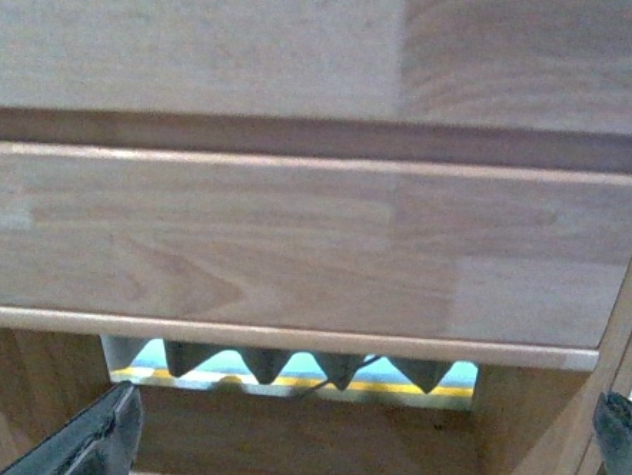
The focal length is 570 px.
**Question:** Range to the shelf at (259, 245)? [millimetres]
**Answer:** 409

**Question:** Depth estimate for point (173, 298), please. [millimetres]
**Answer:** 438

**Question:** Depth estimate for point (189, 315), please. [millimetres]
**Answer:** 444

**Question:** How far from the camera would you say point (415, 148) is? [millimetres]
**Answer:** 362

